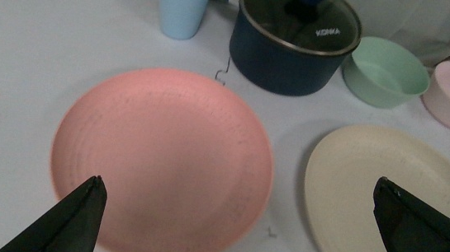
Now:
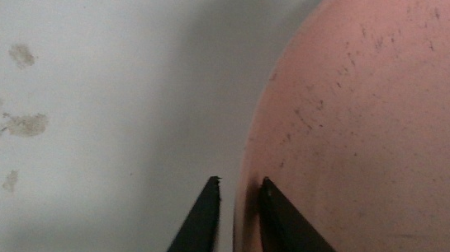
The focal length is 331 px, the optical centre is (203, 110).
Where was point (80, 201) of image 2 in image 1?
[5, 140]
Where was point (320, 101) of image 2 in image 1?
[93, 114]
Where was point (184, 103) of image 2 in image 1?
[50, 115]
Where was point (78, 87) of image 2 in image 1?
[13, 107]
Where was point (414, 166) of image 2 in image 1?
[120, 136]
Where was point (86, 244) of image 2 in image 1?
[4, 152]
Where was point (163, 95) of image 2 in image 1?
[43, 112]
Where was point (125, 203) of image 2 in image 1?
[21, 142]
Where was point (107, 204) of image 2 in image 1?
[15, 141]
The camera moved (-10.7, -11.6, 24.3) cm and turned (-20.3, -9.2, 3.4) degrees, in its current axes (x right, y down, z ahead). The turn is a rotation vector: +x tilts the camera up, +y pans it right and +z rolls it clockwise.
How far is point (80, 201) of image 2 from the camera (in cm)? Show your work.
Same point in image 1: (5, 140)
Lens distortion: small
Corrected for the turn = (5, 140) rotated by (20.3, 9.2, -3.4) degrees = (66, 32)
Parallax in y = 32 - 201 = -169 px
Pixels from centre = 32 - 110 = -78 px
Depth = (focal length × move down - pixels from centre × move ahead) / parallax = (331 × (-11.6) - (-78) × 24.3) / (-169) = (-3839.6 - (-1895.4)) / (-169) = -1944.2 / (-169) = 11.5 cm
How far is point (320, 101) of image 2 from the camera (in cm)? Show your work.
Same point in image 1: (93, 114)
Lens distortion: small
Corrected for the turn = (93, 114) rotated by (20.3, 9.2, -3.4) degrees = (142, 0)
Parallax in x = 142 - 320 = -178 px
Pixels from centre = 142 - 203 = -61 px
Depth = (focal length × move right - pixels from centre × move ahead) / parallax = (331 × (-10.7) - (-61) × 24.3) / (-178) = (-3541.7 - (-1482.3)) / (-178) = -2059.4 / (-178) = 11.6 cm
